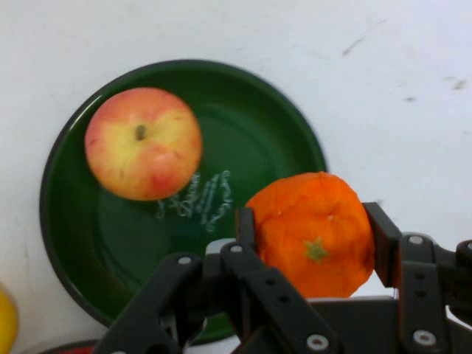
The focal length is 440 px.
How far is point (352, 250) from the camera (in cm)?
17.2
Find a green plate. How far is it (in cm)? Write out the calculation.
Position in the image: (105, 240)
Edge pixels: (46, 247), (273, 88)
Size in the image = √((273 - 46)² + (247 - 88)²) = 277 px
Real size ≈ 21.2 cm
Distance from the camera = focal length × real size / size in the image = 440 × 21.2 / 277 = 33.7 cm
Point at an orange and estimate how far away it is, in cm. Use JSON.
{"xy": [313, 231], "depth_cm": 17.3}
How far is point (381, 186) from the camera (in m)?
0.38
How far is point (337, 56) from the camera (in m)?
0.40
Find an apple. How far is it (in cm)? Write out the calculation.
Position in the image: (143, 136)
Edge pixels: (85, 143), (201, 143)
Size in the image = 201 - 85 = 116 px
Real size ≈ 8.1 cm
Distance from the camera = focal length × real size / size in the image = 440 × 8.1 / 116 = 30.7 cm
